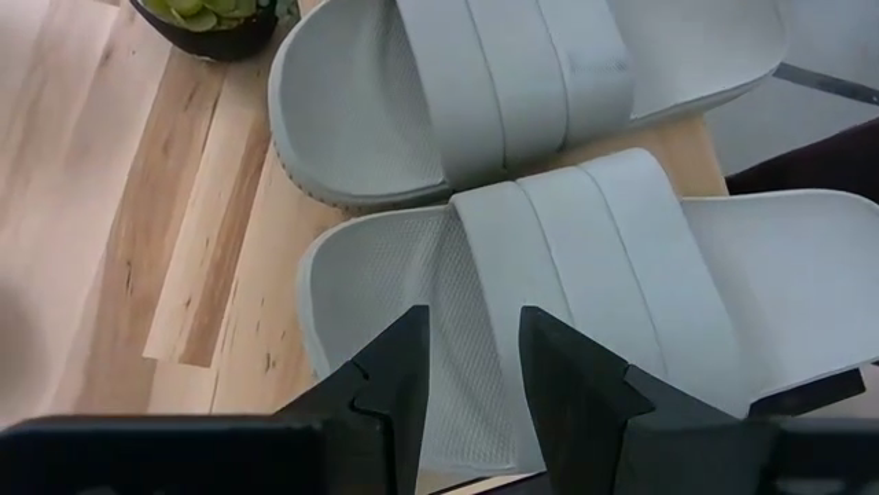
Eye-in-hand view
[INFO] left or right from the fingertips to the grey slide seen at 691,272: right
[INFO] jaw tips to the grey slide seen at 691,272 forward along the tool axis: 3cm
